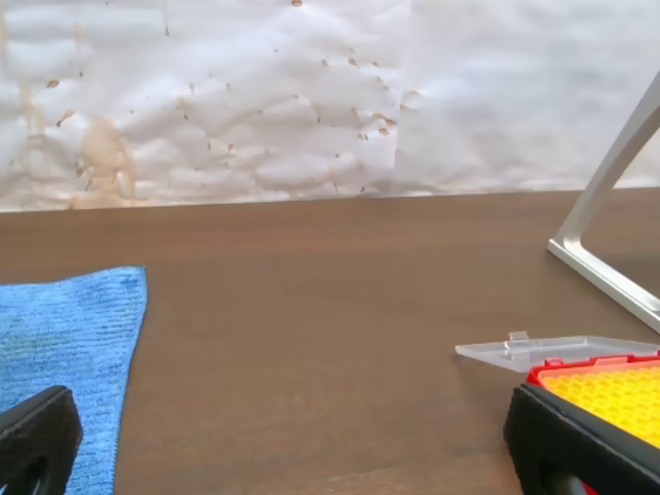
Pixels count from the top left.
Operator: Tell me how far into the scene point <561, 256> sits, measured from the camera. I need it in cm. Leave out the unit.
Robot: 53
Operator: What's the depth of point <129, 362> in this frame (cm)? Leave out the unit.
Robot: 33
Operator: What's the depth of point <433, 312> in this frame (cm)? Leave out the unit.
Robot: 42
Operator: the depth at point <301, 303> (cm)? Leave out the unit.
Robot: 42
